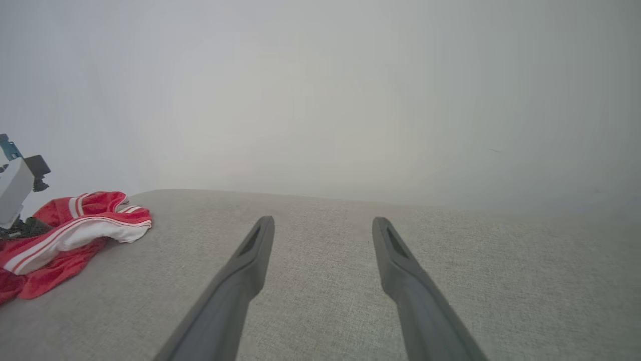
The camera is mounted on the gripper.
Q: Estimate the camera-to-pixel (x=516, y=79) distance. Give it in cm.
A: Roughly 32.4cm
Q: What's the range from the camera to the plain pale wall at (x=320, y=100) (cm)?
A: Roughly 44.5cm
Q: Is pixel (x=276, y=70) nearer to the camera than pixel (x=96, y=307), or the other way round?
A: Pixel (x=96, y=307)
